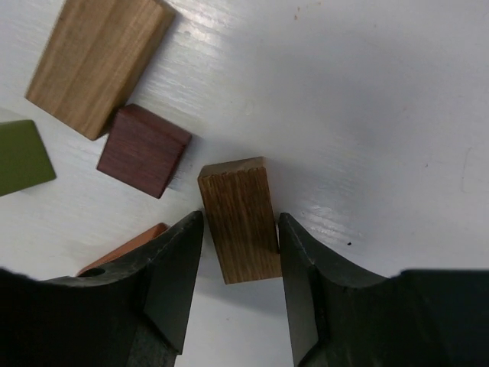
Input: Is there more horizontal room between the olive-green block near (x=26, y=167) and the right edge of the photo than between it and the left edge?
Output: yes
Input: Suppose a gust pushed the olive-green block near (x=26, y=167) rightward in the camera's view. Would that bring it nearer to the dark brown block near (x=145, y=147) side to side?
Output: yes
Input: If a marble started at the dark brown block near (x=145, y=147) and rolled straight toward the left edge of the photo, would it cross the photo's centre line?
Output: no
